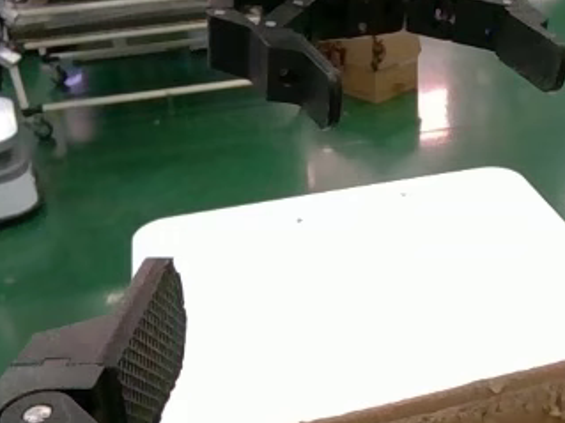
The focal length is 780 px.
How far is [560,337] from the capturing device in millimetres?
770

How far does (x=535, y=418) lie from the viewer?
398mm

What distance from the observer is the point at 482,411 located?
1.291ft

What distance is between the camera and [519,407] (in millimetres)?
396
